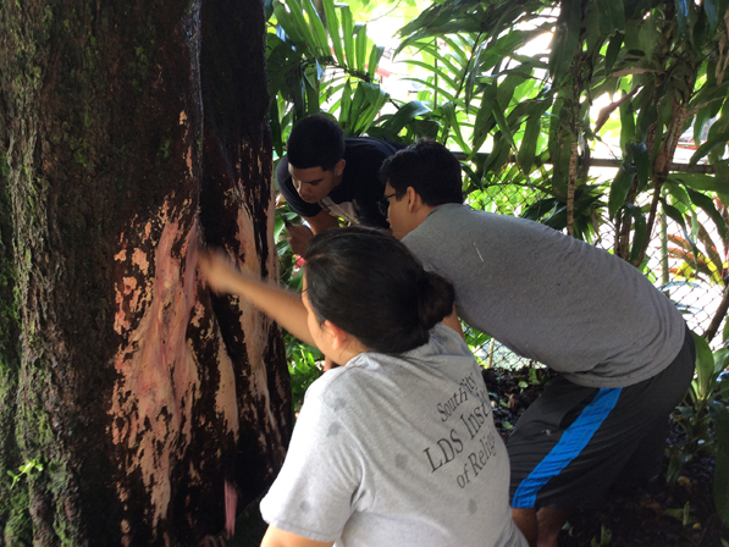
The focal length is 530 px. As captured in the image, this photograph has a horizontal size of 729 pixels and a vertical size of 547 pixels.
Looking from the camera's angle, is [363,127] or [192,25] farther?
[363,127]

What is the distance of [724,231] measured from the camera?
1.96 metres

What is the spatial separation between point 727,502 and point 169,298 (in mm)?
1573

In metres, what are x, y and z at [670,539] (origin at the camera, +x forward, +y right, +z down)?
(1.61, 0.92, 0.80)

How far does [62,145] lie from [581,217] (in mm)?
1950

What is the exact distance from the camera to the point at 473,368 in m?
0.99

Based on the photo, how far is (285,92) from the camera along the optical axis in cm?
216

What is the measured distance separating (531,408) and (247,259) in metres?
0.92

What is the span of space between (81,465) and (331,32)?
1.87 m

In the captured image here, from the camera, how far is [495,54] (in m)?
1.78

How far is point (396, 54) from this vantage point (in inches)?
77.2

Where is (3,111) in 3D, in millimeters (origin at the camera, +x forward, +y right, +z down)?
(1003, -680, -304)

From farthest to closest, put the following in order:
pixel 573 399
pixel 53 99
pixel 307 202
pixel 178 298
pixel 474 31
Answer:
pixel 307 202 > pixel 474 31 > pixel 573 399 > pixel 178 298 > pixel 53 99

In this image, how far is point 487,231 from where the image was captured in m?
1.31

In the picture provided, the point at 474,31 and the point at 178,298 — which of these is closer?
the point at 178,298

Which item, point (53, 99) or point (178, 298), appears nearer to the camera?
point (53, 99)

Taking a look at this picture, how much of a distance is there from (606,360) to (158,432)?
108cm

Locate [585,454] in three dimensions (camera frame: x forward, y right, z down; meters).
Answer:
(1.43, 0.59, 0.49)

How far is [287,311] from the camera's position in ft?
3.88

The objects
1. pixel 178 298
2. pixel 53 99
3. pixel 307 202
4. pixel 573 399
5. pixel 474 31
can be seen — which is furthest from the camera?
pixel 307 202

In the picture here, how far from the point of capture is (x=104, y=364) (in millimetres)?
1063

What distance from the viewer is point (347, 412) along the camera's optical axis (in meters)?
0.77

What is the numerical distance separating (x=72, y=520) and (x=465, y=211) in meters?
1.13
